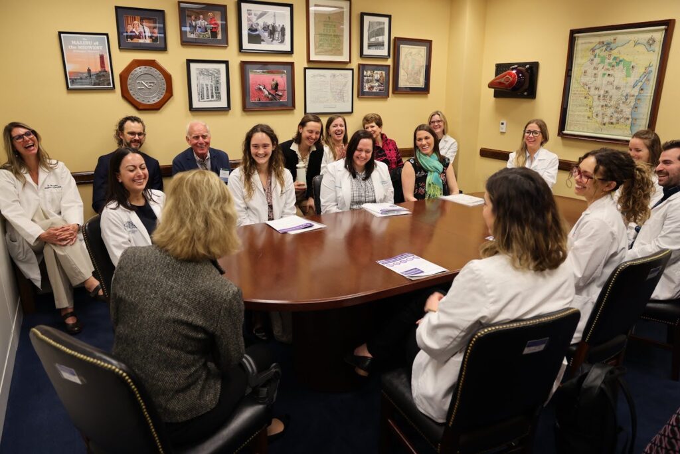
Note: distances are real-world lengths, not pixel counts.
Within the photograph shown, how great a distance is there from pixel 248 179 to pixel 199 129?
0.92 m

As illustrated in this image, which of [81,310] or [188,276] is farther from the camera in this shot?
[81,310]

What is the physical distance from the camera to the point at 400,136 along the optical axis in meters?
5.07

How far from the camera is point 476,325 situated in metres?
1.29

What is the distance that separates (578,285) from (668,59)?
2.78 meters

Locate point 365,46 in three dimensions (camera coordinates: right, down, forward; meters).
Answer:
(0.26, -1.81, 4.58)

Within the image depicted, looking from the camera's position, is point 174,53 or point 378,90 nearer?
point 174,53

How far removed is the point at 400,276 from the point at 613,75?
3284 millimetres

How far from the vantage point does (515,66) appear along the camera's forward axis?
4660 millimetres

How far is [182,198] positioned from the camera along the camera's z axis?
4.49 feet

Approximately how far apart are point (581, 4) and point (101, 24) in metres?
4.03

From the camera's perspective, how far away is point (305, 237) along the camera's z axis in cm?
238

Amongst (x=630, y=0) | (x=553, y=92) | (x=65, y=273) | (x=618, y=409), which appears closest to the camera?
(x=618, y=409)

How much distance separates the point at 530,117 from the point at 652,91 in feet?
3.67

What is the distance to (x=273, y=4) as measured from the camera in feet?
13.1

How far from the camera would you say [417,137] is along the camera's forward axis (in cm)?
366

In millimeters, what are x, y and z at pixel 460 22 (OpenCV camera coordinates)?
(1291, -2191, 4898)

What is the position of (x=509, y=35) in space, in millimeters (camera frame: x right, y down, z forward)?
(1755, -1979, 4730)

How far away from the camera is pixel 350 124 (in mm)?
4730

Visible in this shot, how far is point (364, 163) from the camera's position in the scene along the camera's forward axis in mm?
3234

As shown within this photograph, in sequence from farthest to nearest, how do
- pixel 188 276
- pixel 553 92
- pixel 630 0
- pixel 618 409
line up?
1. pixel 553 92
2. pixel 630 0
3. pixel 618 409
4. pixel 188 276

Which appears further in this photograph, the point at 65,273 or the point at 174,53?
the point at 174,53

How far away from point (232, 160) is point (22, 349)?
84.9 inches
